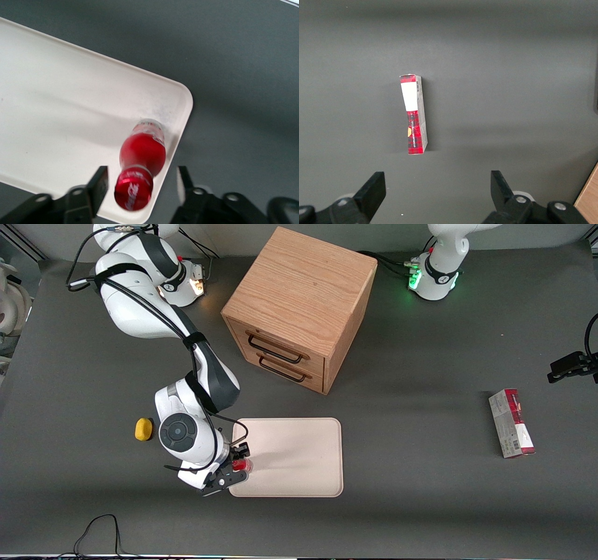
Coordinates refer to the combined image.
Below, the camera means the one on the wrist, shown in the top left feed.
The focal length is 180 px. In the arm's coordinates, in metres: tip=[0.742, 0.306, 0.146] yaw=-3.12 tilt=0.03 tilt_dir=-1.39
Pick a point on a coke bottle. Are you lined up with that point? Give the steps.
Coke bottle: at (142, 161)
Where the gripper would land: (140, 174)
Error right in the image ≈ 0.001 m
Error up in the image ≈ 0.006 m
Image right, in the arm's axes = (cos(yaw), sin(yaw)) = (cos(-3.12), sin(-3.12)) = (-1.000, -0.022)
Image up, in the arm's axes = (-sin(yaw), cos(yaw)) = (0.022, -1.000)
Move = error right × image right + error up × image up = 0.001 × (-1.000, -0.022) + 0.006 × (0.022, -1.000) = (-0.001, -0.006) m
Goal = tip + move = (0.742, 0.306) + (-0.001, -0.006) = (0.741, 0.300) m
Length of the move = √((-0.001)² + (-0.006)²) = 0.006 m
Lined up (within 0.02 m)? 0.006 < 0.02, so yes
